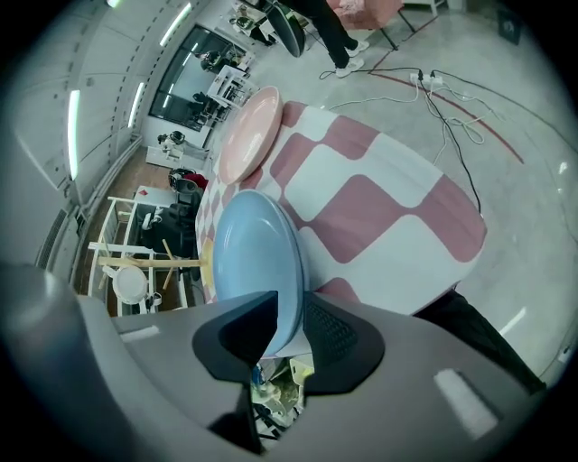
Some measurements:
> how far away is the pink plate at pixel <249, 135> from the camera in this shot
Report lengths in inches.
12.4 in.
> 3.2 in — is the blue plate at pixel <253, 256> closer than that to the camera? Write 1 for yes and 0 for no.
0
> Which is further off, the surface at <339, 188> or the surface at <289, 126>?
The surface at <289, 126>.
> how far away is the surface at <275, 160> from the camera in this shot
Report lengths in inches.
8.9 in.
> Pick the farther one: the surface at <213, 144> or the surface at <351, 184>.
The surface at <213, 144>.
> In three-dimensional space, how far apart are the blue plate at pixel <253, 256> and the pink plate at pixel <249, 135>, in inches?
12.5 in.
